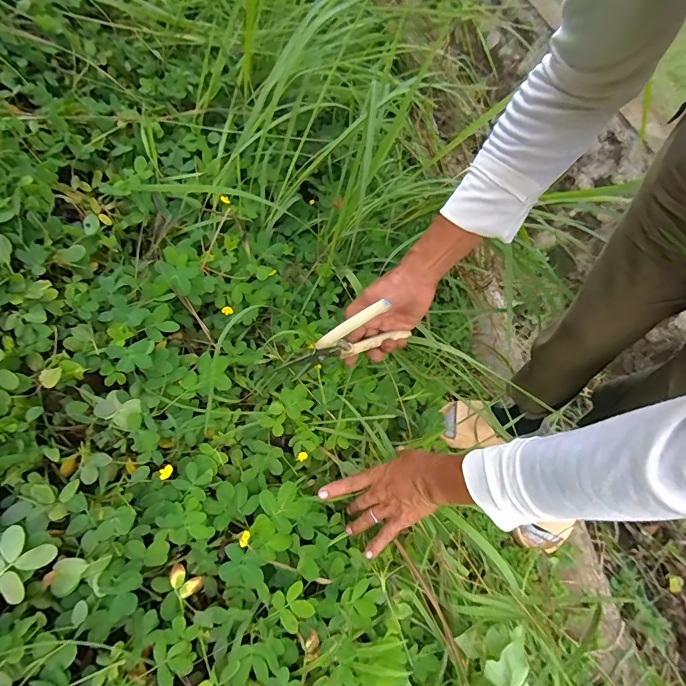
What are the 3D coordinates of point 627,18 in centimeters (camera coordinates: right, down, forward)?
(19.1, -21.8, 27.1)

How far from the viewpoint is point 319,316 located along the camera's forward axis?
0.715m

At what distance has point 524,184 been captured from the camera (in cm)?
39.8

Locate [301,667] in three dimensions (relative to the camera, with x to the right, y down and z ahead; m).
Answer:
(-0.042, 0.333, 0.416)

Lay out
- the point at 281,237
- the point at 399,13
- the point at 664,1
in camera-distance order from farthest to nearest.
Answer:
the point at 399,13 → the point at 281,237 → the point at 664,1

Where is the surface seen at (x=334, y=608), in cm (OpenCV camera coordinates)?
(-0.9, 29.2, 44.5)

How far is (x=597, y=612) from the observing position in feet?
2.567

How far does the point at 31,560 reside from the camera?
12.26 inches

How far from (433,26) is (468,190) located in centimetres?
103.7

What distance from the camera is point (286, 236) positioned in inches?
30.04

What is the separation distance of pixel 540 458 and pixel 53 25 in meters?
0.806

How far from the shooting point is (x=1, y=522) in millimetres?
341

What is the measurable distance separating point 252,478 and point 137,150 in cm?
47.2

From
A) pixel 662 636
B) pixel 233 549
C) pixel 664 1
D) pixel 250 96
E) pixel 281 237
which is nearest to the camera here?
pixel 664 1

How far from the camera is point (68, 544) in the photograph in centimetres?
37.2

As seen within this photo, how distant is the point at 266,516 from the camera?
461 mm

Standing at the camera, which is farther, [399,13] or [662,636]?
[662,636]

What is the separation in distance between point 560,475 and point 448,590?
307 mm

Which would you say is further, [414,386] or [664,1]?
[414,386]

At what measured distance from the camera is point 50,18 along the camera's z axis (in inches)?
21.97

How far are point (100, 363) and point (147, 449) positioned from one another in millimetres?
106

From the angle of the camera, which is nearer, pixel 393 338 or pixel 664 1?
pixel 664 1

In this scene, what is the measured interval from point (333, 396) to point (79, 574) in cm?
34.6
